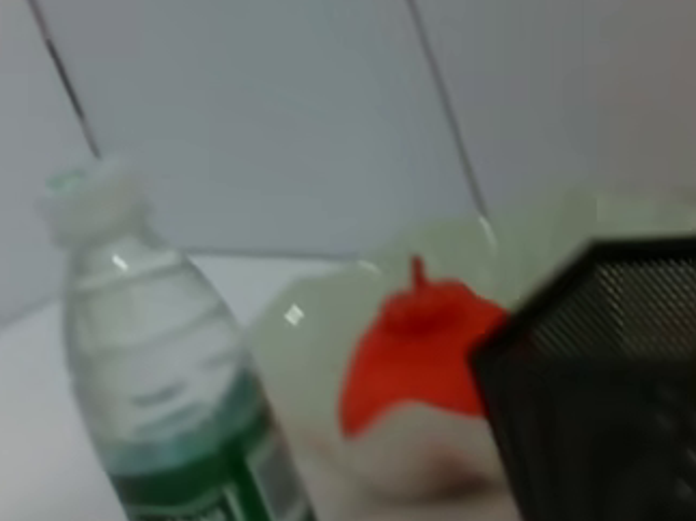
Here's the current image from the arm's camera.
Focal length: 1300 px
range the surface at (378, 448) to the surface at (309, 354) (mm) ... 124
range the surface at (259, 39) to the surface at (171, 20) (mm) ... 91
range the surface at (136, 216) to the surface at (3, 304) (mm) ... 582
